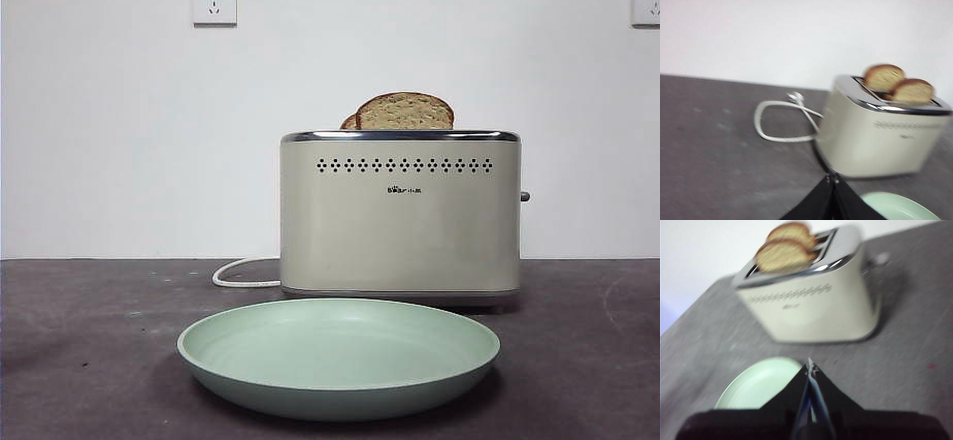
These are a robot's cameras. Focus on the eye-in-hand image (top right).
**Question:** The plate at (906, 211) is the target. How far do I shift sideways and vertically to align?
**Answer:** The in-plane displacement between the gripper axis and the plate at (906, 211) amounts to 13.9 cm to the right and 23.1 cm down.

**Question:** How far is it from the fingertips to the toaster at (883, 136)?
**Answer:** Measured from the fingertips, the toaster at (883, 136) is 33.1 cm away.

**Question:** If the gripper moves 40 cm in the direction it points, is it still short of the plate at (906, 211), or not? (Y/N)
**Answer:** N

